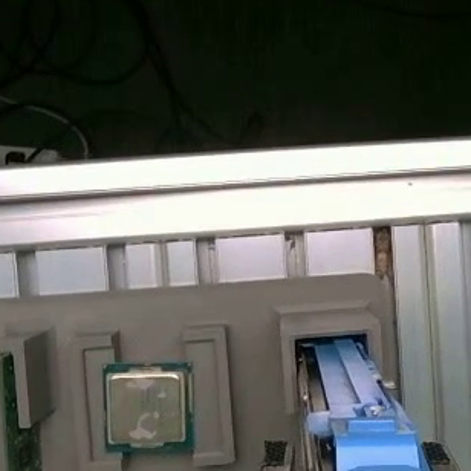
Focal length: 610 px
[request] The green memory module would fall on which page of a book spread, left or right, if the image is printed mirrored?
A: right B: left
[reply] A
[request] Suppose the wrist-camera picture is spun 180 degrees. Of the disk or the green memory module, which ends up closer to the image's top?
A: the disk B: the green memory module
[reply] B
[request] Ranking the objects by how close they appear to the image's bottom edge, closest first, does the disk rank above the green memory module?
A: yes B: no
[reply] B
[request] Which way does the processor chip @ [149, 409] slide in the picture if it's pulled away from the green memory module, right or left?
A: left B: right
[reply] B
